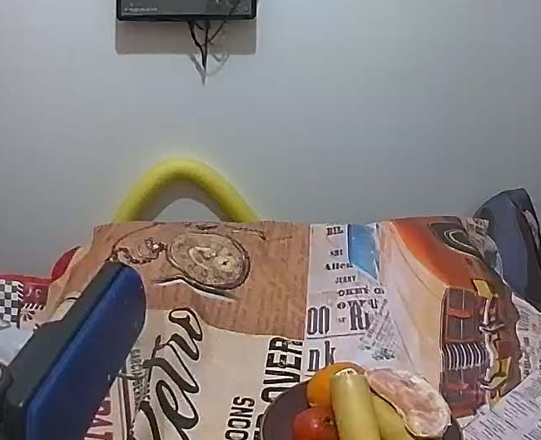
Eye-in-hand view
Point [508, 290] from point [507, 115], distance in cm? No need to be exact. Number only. 113
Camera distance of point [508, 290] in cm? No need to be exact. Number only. 73
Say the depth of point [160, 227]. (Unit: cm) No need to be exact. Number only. 85
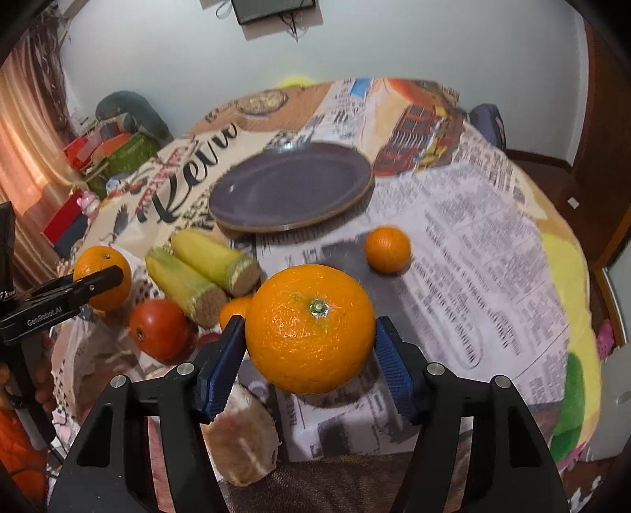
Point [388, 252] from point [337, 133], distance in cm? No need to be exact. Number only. 28
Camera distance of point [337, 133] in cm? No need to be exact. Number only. 37
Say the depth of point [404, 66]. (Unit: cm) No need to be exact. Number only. 91
